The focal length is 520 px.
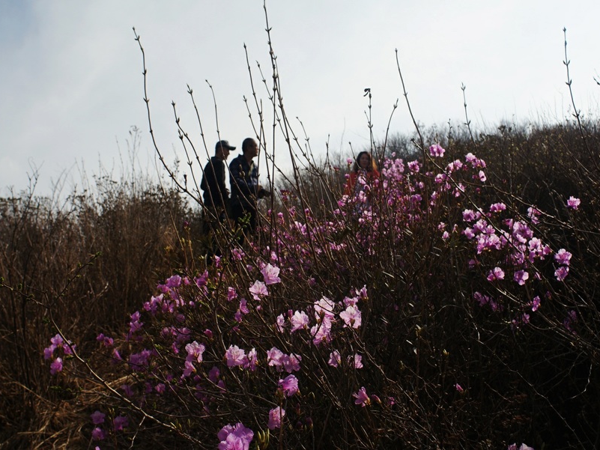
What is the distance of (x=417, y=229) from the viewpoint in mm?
2551

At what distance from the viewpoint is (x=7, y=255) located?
14.7ft

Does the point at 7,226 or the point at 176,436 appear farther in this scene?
the point at 7,226

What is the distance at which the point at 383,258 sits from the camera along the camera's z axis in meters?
2.56

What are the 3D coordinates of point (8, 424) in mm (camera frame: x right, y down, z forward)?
(-1843, 1266, 3339)

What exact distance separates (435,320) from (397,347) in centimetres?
37

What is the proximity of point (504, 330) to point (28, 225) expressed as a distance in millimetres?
3975

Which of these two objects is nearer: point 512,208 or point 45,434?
point 512,208

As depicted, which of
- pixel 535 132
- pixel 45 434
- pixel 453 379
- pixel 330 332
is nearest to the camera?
pixel 330 332

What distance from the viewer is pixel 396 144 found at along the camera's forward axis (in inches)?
1159

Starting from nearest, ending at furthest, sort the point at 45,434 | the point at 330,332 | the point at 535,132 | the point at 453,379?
the point at 330,332
the point at 453,379
the point at 45,434
the point at 535,132

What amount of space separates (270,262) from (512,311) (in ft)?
3.98

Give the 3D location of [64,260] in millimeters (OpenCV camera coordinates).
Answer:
(-1923, 293, 4291)

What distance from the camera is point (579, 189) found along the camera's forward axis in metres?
3.53

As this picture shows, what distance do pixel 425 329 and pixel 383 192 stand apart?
1.06 m

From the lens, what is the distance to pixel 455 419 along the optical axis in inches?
80.0

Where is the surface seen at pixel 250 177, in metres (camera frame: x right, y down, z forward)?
(-0.58, -0.56, 6.12)

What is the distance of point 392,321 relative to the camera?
2.25 metres

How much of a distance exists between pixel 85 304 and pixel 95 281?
1.42 feet

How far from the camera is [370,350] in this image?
2125mm

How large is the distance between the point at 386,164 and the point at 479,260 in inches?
72.1

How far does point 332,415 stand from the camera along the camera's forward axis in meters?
2.00

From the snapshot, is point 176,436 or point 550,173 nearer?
point 176,436
